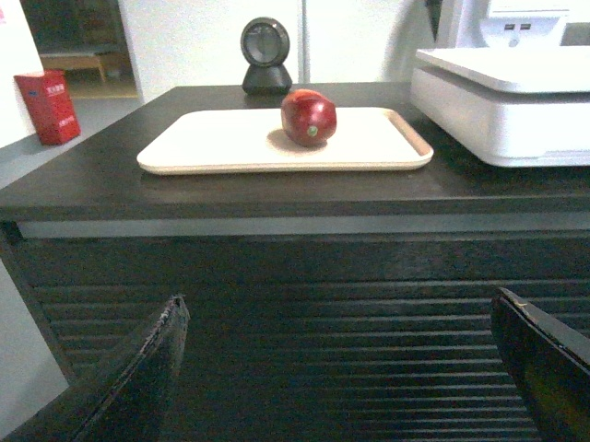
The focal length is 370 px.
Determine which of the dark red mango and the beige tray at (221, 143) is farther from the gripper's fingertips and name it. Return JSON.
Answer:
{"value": "beige tray"}
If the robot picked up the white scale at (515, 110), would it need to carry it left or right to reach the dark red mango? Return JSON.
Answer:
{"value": "left"}
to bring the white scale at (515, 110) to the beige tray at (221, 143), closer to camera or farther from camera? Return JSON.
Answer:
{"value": "farther"}
